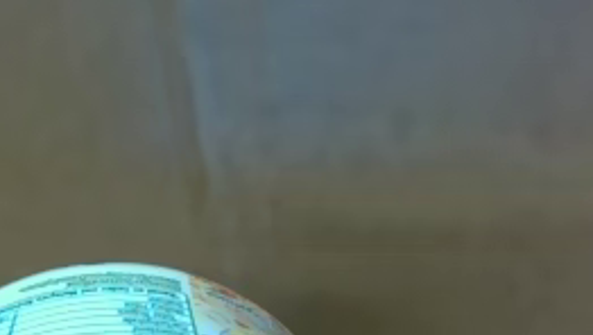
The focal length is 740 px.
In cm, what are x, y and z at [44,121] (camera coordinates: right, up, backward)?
(-6.4, 1.2, -18.3)

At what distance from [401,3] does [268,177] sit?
0.169 feet

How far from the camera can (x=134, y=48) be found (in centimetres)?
16.8

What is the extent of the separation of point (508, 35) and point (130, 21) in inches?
3.04

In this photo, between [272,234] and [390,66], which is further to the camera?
[272,234]

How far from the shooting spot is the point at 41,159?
19.0cm

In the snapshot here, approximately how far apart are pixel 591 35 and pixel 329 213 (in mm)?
66

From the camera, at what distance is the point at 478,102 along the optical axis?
16.6 cm

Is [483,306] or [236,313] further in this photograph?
[483,306]

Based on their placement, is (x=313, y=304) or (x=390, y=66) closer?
(x=390, y=66)

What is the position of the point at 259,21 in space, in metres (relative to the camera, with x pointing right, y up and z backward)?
(-0.009, 0.031, -0.161)

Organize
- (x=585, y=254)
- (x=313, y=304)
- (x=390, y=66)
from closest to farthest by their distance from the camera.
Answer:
(x=390, y=66), (x=585, y=254), (x=313, y=304)

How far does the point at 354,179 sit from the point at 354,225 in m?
0.014

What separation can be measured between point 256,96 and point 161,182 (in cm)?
3.6

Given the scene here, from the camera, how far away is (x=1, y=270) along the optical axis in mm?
218

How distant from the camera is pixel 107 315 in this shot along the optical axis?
0.083 meters

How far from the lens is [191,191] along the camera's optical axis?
0.189m

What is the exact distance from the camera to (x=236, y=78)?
169mm

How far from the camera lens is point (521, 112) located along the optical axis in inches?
6.51

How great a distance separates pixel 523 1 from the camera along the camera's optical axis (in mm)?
153

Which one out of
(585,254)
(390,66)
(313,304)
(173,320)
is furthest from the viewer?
(313,304)

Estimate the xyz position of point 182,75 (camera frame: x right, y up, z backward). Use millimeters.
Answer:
(-26, 21, -170)

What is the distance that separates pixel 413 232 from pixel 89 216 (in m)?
0.085
